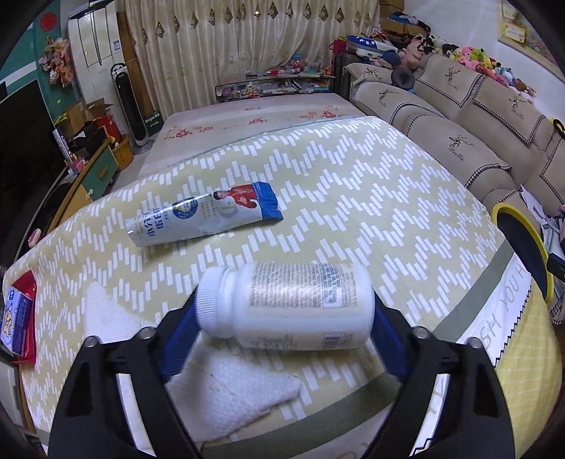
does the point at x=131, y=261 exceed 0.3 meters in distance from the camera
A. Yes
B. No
B. No
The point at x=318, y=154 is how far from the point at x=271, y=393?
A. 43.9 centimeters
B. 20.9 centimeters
B. 20.9 centimeters
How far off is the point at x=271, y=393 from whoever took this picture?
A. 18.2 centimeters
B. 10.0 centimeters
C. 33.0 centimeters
B. 10.0 centimeters
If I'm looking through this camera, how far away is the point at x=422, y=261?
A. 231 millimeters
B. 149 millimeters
B. 149 millimeters
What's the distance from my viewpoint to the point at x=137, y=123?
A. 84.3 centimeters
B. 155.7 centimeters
B. 155.7 centimeters
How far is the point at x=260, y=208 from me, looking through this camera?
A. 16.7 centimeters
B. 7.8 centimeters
A. 16.7 centimeters
